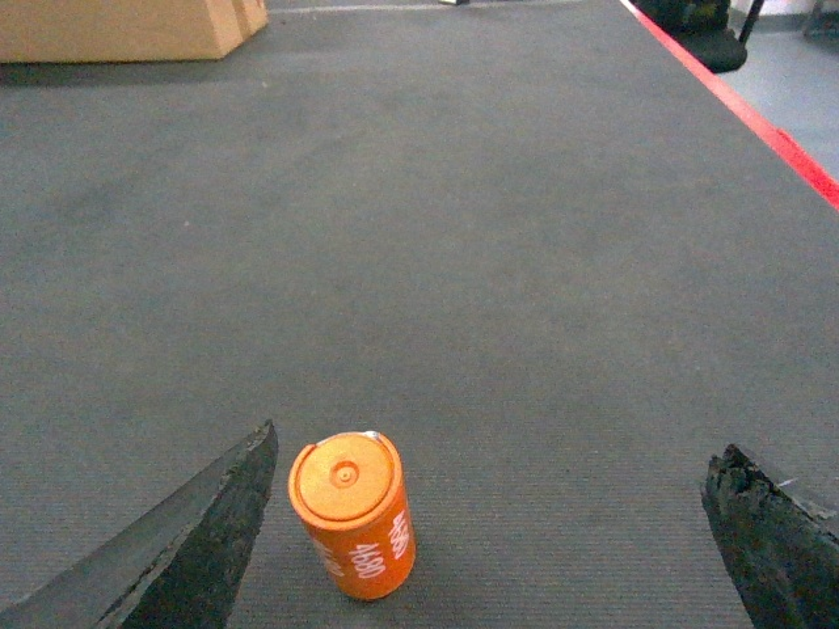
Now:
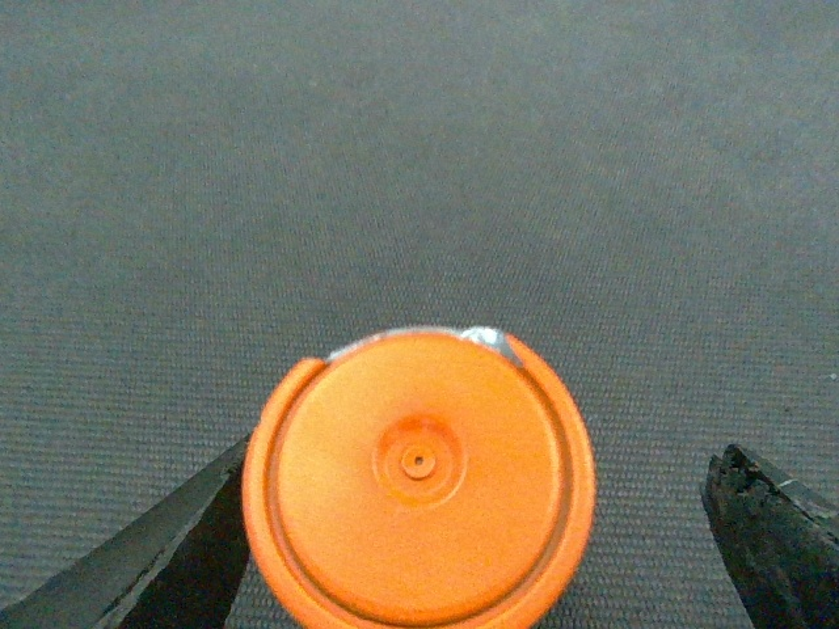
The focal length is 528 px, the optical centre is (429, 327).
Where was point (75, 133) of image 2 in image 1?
[172, 331]
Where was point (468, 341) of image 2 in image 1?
[362, 436]
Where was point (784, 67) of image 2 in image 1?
[601, 264]
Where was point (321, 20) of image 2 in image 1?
[317, 247]
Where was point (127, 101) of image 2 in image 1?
[201, 309]
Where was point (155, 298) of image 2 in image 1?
[226, 428]
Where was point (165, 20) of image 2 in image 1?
[220, 252]
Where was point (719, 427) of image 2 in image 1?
[529, 482]
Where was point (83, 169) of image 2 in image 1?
[179, 354]
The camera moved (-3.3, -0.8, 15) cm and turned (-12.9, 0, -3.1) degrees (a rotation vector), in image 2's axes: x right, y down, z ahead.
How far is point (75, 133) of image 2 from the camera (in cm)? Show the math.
In image 1: (172, 331)
Lens distortion: small
Without the rotation = (172, 331) rotated by (12.9, 0, 3.1) degrees = (168, 196)
Shift in x = 168 - 75 = 93 px
Pixels from centre = 168 - 429 = -261 px
Depth = (focal length * move right - pixels from centre * move ahead) / shift = (528 * (-3.3) - (-261) * 15) / 93 = (-1742.4 - (-3915)) / 93 = 2172.6 / 93 = 23.4 cm
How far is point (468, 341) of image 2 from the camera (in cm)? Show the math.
In image 1: (362, 436)
Lens distortion: small
Without the rotation = (362, 436) rotated by (12.9, 0, 3.1) degrees = (361, 312)
Shift in x = 361 - 468 = -107 px
Pixels from centre = 361 - 429 = -68 px
Depth = (focal length * move right - pixels from centre * move ahead) / shift = (528 * (-3.3) - (-68) * 15) / (-107) = (-1742.4 - (-1020)) / (-107) = -722.4 / (-107) = 6.8 cm
